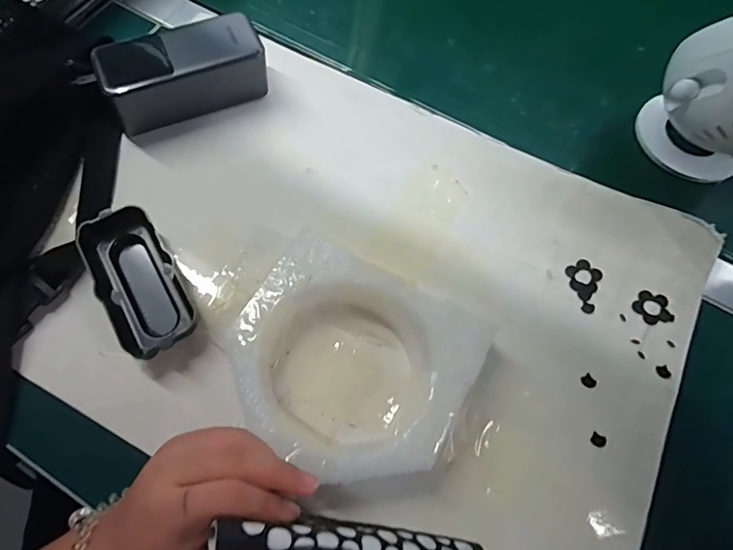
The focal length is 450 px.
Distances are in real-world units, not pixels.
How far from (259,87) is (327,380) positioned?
0.256 metres

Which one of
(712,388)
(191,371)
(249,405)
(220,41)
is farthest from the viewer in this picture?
(712,388)

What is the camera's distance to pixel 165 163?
0.364 m

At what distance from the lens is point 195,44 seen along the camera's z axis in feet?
1.129

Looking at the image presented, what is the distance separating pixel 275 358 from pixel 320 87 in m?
0.252

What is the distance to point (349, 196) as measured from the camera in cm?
36.8

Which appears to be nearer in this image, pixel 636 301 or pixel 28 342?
pixel 28 342

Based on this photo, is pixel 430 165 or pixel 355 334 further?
pixel 430 165

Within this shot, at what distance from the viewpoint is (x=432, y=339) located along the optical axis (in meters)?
0.298

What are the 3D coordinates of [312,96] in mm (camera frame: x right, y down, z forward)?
(-50, -162, 406)

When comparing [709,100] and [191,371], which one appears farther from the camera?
[709,100]

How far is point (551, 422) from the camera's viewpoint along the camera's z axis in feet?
1.065

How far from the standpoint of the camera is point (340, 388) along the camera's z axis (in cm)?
31.2

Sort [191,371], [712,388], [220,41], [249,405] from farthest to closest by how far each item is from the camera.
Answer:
[712,388] > [220,41] > [191,371] > [249,405]

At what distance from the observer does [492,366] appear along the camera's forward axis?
334 millimetres

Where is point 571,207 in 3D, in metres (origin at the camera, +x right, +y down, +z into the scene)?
(0.165, -0.055, 0.390)

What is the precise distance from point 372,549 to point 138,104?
349mm

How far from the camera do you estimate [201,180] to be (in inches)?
14.26

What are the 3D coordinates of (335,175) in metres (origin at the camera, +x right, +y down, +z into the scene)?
(-0.027, -0.083, 0.376)

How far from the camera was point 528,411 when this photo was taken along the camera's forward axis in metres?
0.325

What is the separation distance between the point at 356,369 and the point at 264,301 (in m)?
0.082

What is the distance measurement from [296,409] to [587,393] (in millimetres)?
203

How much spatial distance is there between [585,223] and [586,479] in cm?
19.3
